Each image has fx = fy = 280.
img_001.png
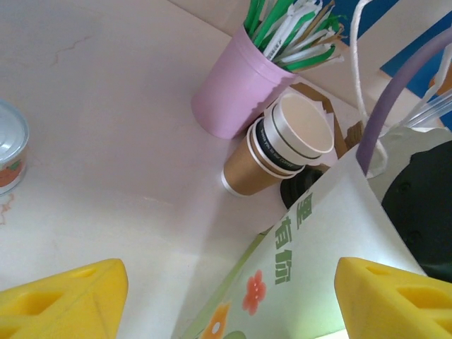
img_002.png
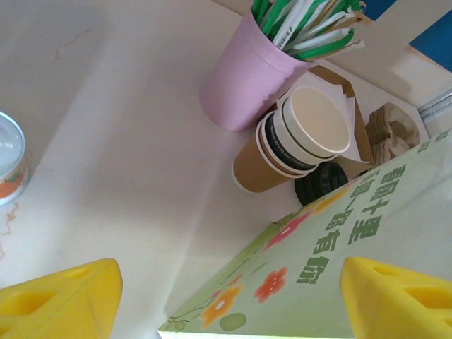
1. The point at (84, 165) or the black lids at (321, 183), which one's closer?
point at (84, 165)
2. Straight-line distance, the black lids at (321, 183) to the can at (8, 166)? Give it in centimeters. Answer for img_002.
38.1
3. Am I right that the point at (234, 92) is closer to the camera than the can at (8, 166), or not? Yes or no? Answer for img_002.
no
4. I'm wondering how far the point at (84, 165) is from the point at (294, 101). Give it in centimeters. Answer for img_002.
24.2
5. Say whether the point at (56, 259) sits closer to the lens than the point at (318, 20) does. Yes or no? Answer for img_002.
yes
